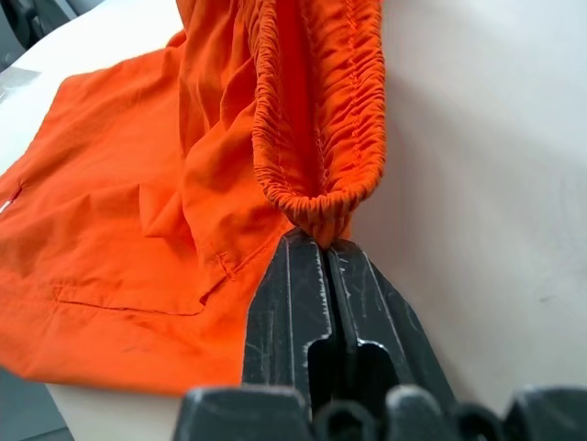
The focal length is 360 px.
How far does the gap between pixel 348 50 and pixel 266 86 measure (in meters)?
0.027

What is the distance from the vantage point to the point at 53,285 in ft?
0.613

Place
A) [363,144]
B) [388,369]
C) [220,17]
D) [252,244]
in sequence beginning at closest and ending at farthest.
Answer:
1. [388,369]
2. [363,144]
3. [252,244]
4. [220,17]

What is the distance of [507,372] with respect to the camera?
0.109 metres

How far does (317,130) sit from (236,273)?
0.198 feet

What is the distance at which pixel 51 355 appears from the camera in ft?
0.511

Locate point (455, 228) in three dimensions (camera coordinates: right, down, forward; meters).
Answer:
(0.065, 0.003, 0.142)

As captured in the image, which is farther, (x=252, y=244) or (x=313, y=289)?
(x=252, y=244)

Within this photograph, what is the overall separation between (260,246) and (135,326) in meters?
0.068

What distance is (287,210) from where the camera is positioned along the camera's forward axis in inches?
3.09

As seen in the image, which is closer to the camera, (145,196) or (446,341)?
(446,341)

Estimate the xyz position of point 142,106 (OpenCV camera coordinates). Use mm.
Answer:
(-115, -89, 283)

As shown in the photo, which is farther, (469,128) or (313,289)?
(469,128)

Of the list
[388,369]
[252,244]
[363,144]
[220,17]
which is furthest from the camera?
[220,17]

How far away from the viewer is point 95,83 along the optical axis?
0.316 meters

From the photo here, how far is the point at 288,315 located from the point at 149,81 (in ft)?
0.934

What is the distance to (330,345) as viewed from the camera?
58mm

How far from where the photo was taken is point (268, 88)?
0.330ft

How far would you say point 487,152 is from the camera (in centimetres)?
16.0

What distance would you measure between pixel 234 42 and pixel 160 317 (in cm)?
13.4

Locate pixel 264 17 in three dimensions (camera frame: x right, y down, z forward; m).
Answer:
(-0.008, -0.062, 0.111)

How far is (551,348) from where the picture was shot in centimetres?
10.9
